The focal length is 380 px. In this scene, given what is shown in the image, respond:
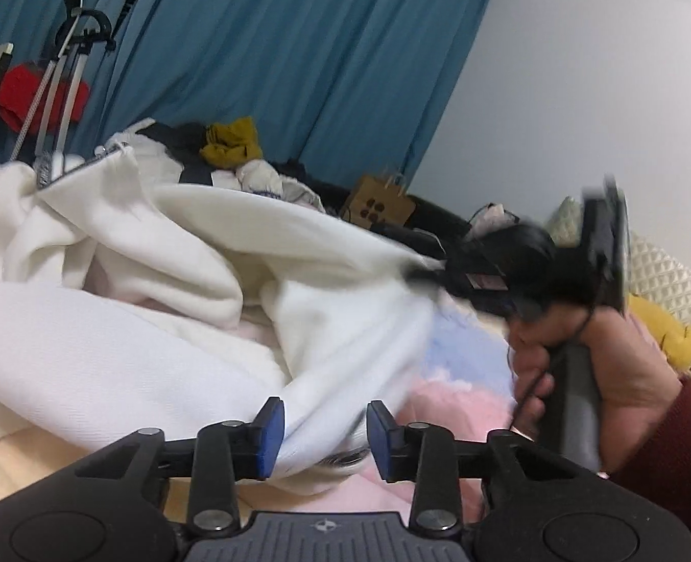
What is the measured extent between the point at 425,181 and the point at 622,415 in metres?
2.267

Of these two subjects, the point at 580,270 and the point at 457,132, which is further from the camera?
the point at 457,132

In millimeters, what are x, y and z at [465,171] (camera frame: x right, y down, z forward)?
(699, -641, 2099)

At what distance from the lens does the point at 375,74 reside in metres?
1.813

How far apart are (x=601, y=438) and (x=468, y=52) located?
8.267 feet

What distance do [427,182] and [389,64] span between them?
0.771 meters

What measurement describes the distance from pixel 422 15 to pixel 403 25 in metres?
0.165

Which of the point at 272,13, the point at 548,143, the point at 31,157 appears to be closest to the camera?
the point at 31,157

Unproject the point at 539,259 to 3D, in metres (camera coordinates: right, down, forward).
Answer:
(0.123, -0.016, 0.223)

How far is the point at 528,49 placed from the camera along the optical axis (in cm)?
173.4

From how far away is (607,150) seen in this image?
1449 mm

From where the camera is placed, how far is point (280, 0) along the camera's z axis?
133.9 centimetres

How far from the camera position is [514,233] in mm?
227

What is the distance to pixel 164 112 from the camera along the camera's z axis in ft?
4.332

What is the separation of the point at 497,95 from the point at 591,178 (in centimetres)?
76.7

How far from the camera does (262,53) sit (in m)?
1.438

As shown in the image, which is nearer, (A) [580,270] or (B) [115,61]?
(A) [580,270]

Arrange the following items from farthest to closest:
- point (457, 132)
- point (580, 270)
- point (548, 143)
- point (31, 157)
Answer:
point (457, 132)
point (548, 143)
point (31, 157)
point (580, 270)

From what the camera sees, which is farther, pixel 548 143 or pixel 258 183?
pixel 548 143

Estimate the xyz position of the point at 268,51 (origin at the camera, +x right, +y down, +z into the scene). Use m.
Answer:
(-0.317, -1.021, 1.450)

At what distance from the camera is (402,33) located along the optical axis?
1.758 metres

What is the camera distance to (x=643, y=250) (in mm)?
1234

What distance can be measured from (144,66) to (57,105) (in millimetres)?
369
